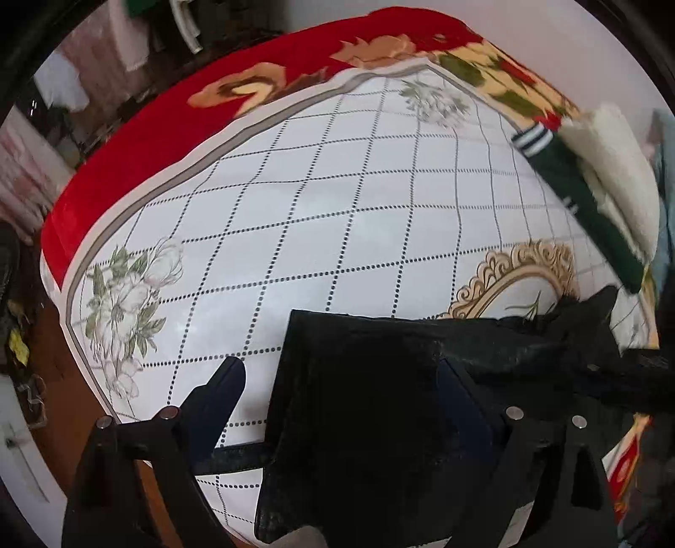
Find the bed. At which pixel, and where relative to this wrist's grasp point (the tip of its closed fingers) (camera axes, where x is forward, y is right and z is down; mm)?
(338, 219), offset (125, 4, -101)

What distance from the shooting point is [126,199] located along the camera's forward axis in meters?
0.238

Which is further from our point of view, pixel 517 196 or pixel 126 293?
pixel 517 196

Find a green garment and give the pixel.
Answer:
[591, 211]

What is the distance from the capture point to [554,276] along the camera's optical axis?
0.263 meters

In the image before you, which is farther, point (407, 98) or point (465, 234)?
point (407, 98)

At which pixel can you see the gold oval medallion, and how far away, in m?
(523, 278), 0.258 m

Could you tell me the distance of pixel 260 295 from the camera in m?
0.226

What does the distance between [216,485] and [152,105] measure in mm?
540

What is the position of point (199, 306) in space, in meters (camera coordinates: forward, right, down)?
(0.218, -0.127, 0.020)

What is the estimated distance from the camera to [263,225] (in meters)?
0.247

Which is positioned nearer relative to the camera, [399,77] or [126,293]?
[126,293]

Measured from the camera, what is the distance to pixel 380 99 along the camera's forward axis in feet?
1.088

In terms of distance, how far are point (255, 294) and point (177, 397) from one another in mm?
128

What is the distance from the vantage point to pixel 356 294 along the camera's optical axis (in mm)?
235

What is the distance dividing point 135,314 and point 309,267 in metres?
0.193

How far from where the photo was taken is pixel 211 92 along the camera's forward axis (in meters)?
0.289

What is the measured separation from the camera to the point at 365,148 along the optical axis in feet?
0.952

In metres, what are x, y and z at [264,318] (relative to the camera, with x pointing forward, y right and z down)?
(0.221, -0.062, 0.029)

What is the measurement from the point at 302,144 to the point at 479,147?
28.0 cm
